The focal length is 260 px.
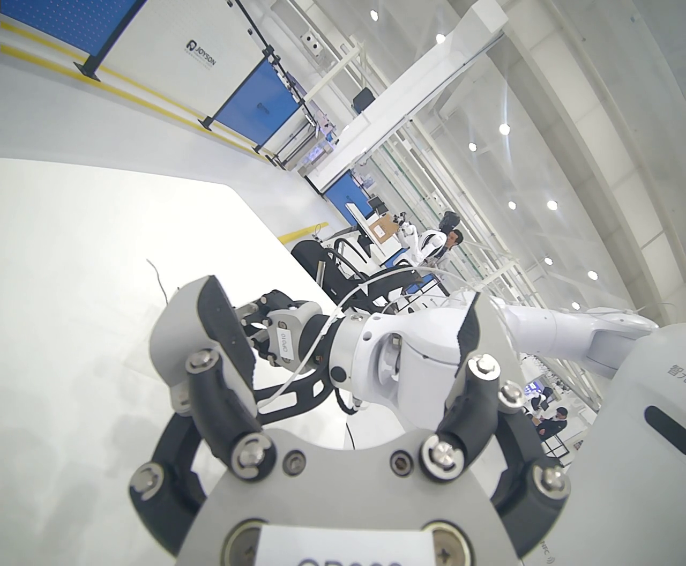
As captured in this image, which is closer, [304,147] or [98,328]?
[98,328]

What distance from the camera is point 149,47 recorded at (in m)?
1.830

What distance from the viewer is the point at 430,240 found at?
9.572ft

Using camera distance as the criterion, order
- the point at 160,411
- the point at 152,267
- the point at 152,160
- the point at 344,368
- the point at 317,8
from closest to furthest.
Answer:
the point at 344,368 → the point at 160,411 → the point at 152,267 → the point at 152,160 → the point at 317,8

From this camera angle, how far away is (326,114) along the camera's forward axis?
4.932 metres

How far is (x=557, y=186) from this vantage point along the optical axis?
3990 millimetres

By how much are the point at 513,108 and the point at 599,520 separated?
5013mm

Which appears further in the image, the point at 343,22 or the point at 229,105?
the point at 343,22

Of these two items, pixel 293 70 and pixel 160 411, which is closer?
pixel 160 411

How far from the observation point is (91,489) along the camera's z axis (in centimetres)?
16.9

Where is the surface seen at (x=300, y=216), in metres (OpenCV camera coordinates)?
(-0.745, -1.033, 3.987)

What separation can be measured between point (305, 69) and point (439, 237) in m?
4.026

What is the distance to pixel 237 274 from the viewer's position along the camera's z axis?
0.509 meters

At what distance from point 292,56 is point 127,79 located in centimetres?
332.7

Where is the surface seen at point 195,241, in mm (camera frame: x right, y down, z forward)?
(-282, -77, 465)

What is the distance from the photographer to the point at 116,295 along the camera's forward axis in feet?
0.936

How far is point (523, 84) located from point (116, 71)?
15.132 ft

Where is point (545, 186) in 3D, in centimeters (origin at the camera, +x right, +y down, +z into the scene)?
(331.7, -162.8, 416.3)

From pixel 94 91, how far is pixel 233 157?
5.375 ft

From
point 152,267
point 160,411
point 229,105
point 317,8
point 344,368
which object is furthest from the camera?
point 317,8

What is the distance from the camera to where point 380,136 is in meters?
4.362

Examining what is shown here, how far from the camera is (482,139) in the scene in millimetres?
4558

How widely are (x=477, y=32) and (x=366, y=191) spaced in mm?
3261
